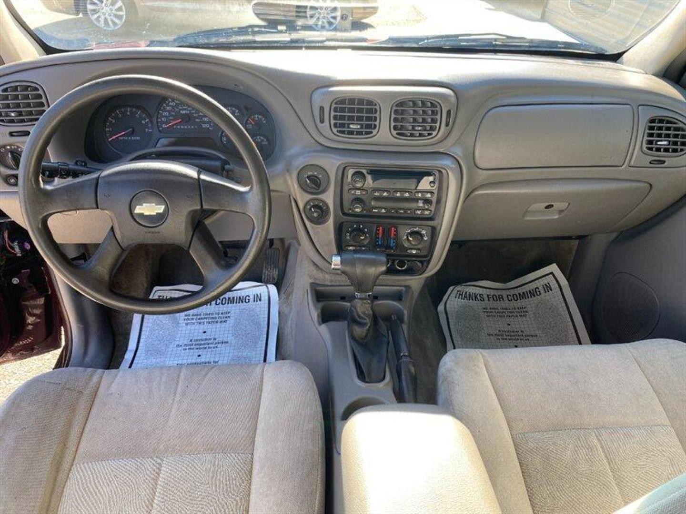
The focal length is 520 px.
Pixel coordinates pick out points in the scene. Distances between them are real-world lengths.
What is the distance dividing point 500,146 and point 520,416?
2.09 feet

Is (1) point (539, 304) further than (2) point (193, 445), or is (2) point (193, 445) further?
(1) point (539, 304)

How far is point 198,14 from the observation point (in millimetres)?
1351

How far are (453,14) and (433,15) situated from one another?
2.2 inches

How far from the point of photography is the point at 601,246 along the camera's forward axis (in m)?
1.81

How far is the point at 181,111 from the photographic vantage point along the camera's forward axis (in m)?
1.27

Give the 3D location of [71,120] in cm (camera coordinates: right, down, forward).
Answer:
(-66, -33, 126)

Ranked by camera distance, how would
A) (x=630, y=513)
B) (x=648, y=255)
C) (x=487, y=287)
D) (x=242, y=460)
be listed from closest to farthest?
(x=630, y=513) → (x=242, y=460) → (x=648, y=255) → (x=487, y=287)

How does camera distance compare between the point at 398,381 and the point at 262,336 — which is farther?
the point at 262,336

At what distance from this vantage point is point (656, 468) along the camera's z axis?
0.95 m

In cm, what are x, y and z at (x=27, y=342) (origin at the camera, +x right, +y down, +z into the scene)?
(-112, 30, 182)

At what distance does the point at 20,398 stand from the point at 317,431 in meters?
0.59

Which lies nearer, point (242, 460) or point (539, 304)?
point (242, 460)

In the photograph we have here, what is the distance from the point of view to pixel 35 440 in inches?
37.3

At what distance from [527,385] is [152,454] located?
0.75 metres

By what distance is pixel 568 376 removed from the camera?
1108 millimetres

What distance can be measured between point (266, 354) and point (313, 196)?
577 millimetres

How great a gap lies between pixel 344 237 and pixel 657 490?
97 centimetres

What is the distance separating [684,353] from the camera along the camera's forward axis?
1.16 metres

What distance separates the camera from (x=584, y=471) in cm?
94

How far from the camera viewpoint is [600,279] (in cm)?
185

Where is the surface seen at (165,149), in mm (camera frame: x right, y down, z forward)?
(-423, -257, 1227)

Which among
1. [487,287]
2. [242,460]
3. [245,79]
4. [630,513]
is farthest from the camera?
[487,287]
